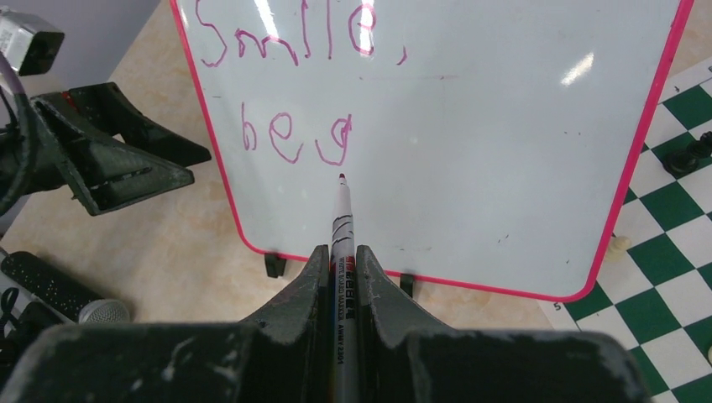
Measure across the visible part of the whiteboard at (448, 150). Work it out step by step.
True size ≈ 34.8 cm
Edge pixels: (216, 150), (639, 150)
Size in pixels = 639 - 216 = 423 px
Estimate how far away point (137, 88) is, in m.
0.58
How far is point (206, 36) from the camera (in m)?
0.29
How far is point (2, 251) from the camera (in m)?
0.56
